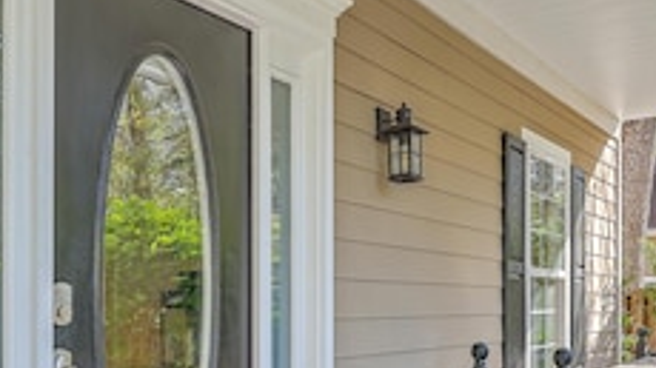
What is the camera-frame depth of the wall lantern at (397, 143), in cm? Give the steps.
Edges: (400, 104), (405, 184)
Real size across the line of sight ≈ 35.3 cm
Size in the image = √((405 - 400)² + (184 - 104)²) = 80 px
Focal length ≈ 880 px
Depth = focal length · real size / size in the image = 880 · 35.3 / 80 = 388.3 cm
